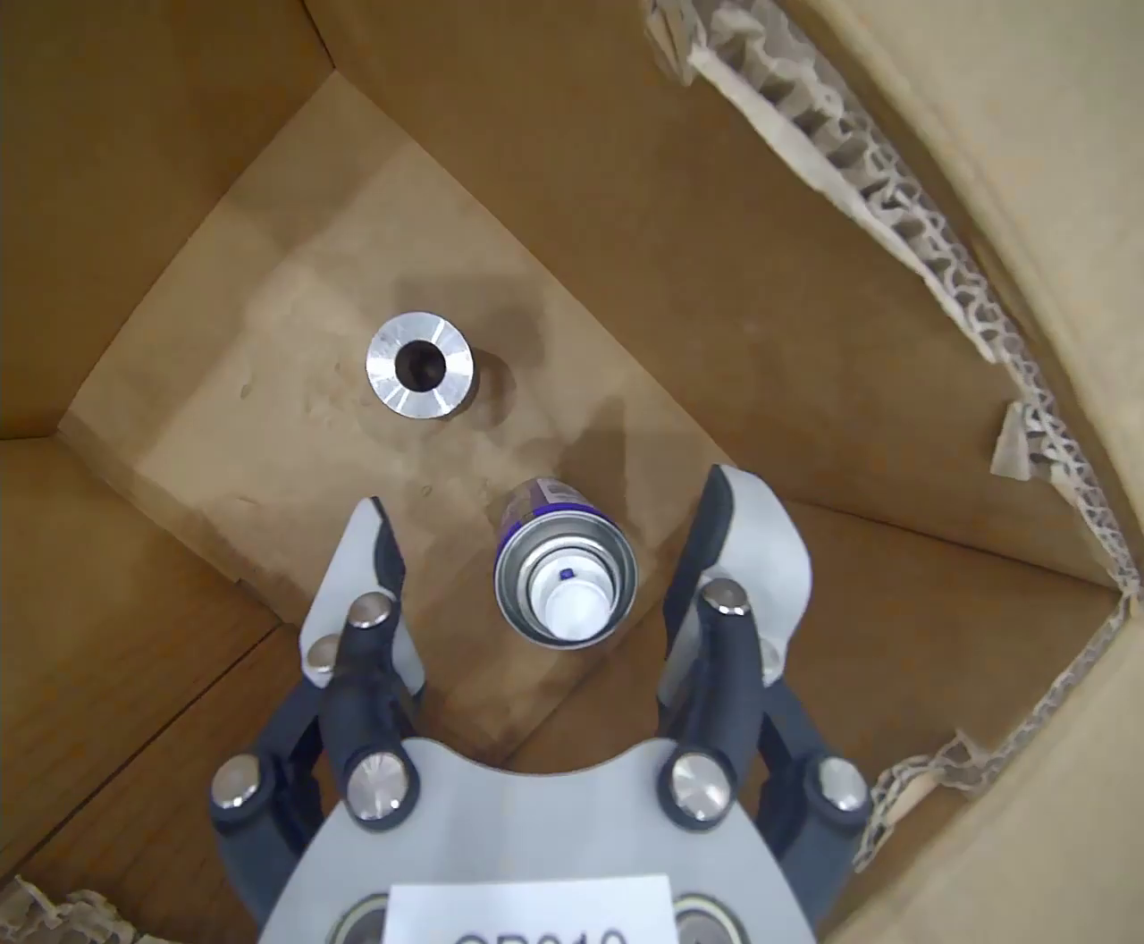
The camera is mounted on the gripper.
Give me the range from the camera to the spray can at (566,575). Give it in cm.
11.5 cm

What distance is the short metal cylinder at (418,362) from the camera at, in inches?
6.6 in

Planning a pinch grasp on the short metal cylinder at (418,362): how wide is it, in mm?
39 mm

